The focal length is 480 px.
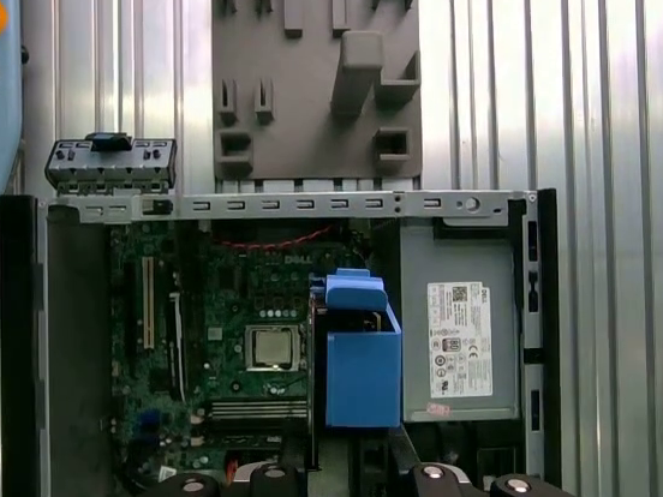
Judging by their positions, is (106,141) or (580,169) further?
(580,169)

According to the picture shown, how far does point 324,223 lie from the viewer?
315 mm

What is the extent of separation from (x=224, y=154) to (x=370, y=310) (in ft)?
1.127

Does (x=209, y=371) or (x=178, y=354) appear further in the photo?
(x=209, y=371)

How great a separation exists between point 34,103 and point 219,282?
0.856ft

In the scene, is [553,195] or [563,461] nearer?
[553,195]

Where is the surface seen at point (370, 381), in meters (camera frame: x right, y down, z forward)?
(0.010, 0.035, 0.125)

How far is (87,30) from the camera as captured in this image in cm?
46.7

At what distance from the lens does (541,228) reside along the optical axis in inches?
12.45

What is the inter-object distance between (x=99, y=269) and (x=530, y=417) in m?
0.371

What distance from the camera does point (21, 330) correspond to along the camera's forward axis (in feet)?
0.959

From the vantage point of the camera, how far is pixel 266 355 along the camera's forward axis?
0.448 m

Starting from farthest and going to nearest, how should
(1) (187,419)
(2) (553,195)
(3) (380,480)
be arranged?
(1) (187,419) → (2) (553,195) → (3) (380,480)

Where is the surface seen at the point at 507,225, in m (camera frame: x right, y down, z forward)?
(0.116, -0.015, 0.315)

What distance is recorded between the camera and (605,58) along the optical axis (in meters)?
0.497

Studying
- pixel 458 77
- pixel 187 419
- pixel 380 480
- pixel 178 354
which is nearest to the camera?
pixel 380 480

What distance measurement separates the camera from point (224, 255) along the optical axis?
0.453m

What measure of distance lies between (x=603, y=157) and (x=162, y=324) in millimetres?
475

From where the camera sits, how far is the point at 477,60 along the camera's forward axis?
48.9 centimetres

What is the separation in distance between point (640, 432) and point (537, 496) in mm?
501

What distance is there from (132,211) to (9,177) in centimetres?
21.6

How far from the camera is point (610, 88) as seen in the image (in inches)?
19.56

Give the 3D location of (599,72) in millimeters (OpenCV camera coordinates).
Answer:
(279, -183, 497)
